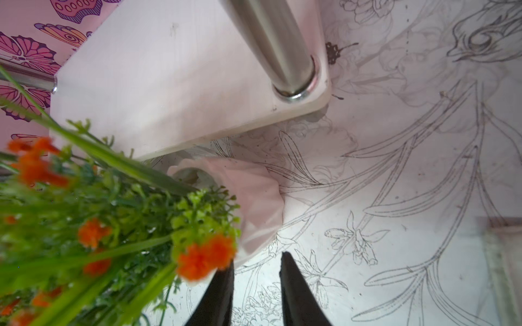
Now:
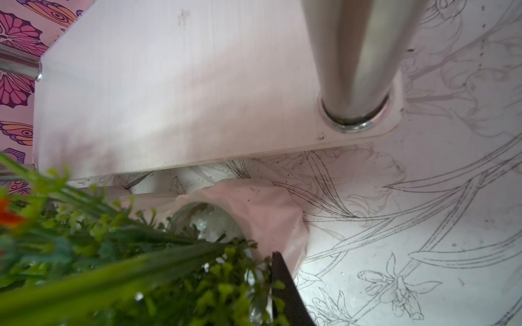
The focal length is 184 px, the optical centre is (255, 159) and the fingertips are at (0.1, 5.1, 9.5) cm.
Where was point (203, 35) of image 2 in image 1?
[189, 42]
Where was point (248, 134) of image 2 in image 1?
[223, 114]
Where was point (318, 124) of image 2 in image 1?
[272, 99]
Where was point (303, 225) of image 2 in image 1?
[280, 196]
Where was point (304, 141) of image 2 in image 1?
[263, 114]
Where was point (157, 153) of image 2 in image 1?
[155, 140]
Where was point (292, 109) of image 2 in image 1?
[254, 91]
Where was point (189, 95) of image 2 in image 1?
[179, 90]
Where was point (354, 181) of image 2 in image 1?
[318, 154]
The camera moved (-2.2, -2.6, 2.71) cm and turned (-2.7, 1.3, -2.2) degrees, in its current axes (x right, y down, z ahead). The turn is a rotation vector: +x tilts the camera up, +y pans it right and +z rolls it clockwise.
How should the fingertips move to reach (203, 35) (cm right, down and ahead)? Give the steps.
Same point in image 1: (189, 42)
Lens distortion: small
Corrected for the turn = (189, 42) rotated by (2.7, -1.3, 2.2) degrees = (187, 26)
Disparity in x = 187 - 203 = -16 px
Pixels from centre = 187 - 255 = -68 px
Depth = (focal length · move right - pixels from centre · move ahead) / disparity = (184 · (-2.2) - (-68) · 2.71) / (-16) = (-404.8 - (-184.28)) / (-16) = -220.52 / (-16) = 13.8 cm
Right of the camera ≈ -3.9 cm
Down from the camera ≈ -8.7 cm
Offset = (right, down, depth) - fingertips = (-3.9, -8.7, 13.8) - (0.1, 5.1, 9.5) = (-4.0, -13.8, 4.3) cm
Would the fingertips close on that exact spot? no
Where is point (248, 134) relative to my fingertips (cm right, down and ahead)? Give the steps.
Same point in image 1: (223, 114)
Lens distortion: small
Corrected for the turn = (223, 114) rotated by (2.7, -1.3, 2.2) degrees = (220, 103)
Disparity in y = 103 - 134 = -31 px
Pixels from centre = 103 - 159 = -56 px
Depth = (focal length · move down - pixels from centre · move ahead) / disparity = (184 · (-2.6) - (-56) · 2.71) / (-31) = (-478.4 - (-151.76)) / (-31) = -326.64 / (-31) = 10.5 cm
Right of the camera = (x - centre x) · depth / focal length = (248 - 255) · 10.5 / 184 = -0.4 cm
Down from the camera = (y - centre y) · depth / focal length = (134 - 159) · 10.5 / 184 = -1.4 cm
Offset = (right, down, depth) - fingertips = (-0.4, -1.4, 10.5) - (0.1, 5.1, 9.5) = (-0.5, -6.5, 1.0) cm
Would the fingertips close on that exact spot? no
